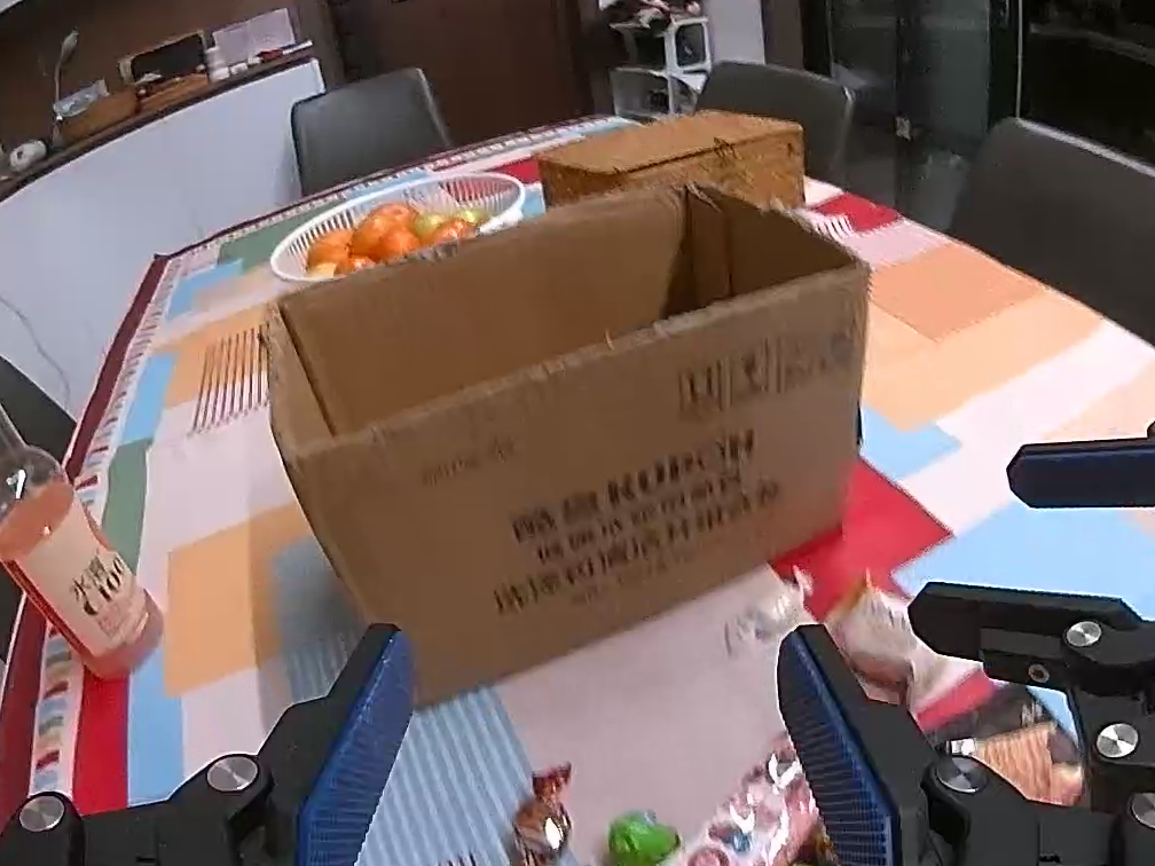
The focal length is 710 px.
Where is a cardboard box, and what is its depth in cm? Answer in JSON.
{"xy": [543, 430], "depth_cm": 23.5}
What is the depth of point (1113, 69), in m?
2.125
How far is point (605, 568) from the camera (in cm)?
29.0
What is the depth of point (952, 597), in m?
0.134
